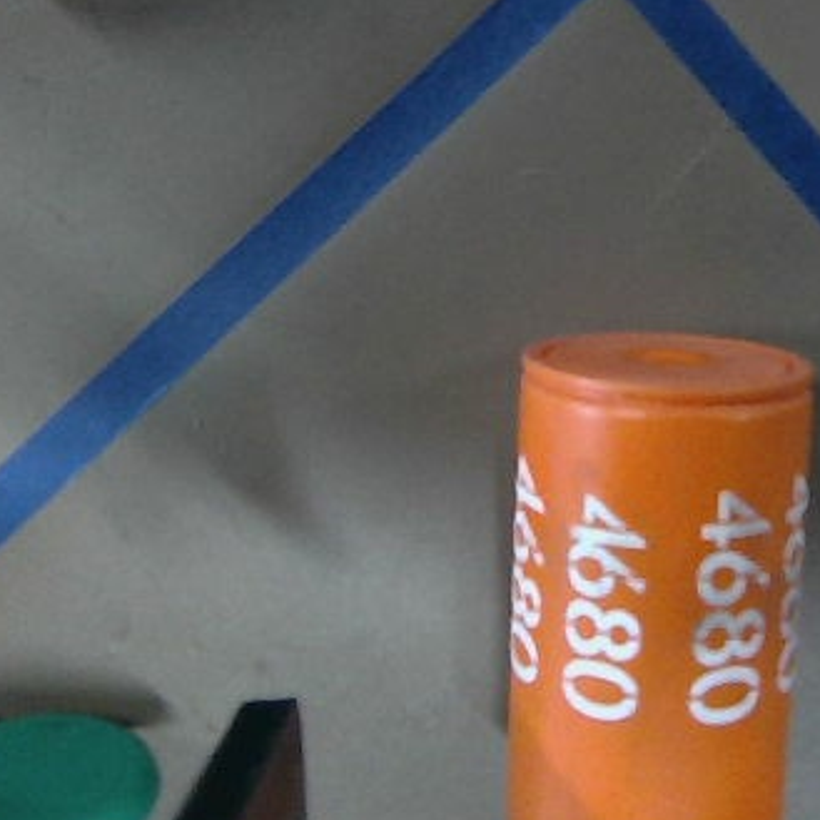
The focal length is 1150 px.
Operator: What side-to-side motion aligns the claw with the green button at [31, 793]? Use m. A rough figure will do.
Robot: Maybe 0.10 metres to the left.
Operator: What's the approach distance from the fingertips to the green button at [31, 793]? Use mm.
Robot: Around 17 millimetres forward.
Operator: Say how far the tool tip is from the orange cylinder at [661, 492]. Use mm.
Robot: 30 millimetres away.
